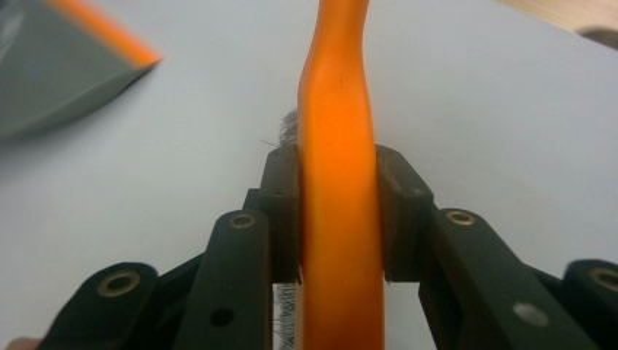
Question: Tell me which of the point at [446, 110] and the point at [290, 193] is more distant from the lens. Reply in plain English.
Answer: Of the point at [446, 110] and the point at [290, 193], the one sitting further away is the point at [446, 110].

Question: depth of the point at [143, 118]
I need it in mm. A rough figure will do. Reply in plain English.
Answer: Measured from the camera, the point at [143, 118] is 234 mm away.

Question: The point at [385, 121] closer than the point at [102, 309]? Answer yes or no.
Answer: No

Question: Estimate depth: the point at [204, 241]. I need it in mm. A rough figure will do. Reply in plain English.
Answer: The distance from the camera to the point at [204, 241] is 199 mm.

